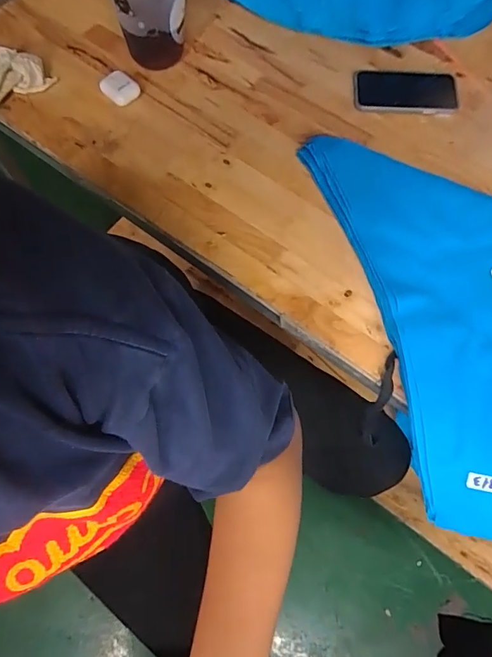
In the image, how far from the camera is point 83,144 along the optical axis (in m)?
0.604

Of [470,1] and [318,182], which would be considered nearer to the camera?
[318,182]

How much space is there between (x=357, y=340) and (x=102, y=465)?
335 mm

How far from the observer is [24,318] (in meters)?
0.153

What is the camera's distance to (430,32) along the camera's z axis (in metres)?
0.657

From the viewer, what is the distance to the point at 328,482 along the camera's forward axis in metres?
0.652

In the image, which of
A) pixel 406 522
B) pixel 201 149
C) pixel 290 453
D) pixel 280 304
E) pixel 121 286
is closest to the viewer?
pixel 121 286

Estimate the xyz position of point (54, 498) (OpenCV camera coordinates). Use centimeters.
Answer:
(-11.0, 9.7, 24.2)

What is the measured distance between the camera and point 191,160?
22.96 inches

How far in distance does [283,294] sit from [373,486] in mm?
324

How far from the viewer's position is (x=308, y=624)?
1083 mm

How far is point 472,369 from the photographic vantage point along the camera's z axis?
0.471 metres

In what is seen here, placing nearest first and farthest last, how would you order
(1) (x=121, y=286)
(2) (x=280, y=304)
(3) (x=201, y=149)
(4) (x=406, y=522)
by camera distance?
(1) (x=121, y=286), (2) (x=280, y=304), (3) (x=201, y=149), (4) (x=406, y=522)

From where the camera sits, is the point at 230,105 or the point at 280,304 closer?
the point at 280,304

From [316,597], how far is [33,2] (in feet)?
4.585

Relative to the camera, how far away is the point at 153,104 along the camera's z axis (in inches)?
24.34

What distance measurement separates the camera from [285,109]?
61.8 centimetres

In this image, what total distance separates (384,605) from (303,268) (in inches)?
40.56

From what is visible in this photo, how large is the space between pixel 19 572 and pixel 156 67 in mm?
651

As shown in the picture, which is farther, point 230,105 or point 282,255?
point 230,105

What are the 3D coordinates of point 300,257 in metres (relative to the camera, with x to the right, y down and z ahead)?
(0.068, -0.089, 0.545)

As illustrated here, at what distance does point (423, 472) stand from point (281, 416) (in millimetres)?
261

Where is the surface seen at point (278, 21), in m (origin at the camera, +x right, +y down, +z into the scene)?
(0.051, -0.477, 0.669)
